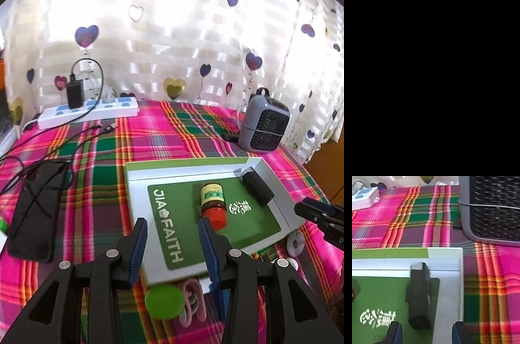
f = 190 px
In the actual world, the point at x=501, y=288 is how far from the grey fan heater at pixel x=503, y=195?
Straight line: 10.9 centimeters.
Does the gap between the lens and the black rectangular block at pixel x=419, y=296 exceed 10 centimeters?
Yes
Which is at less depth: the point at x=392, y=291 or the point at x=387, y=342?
Pretty sure it's the point at x=387, y=342.
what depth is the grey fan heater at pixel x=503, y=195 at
About 20.5 centimeters.
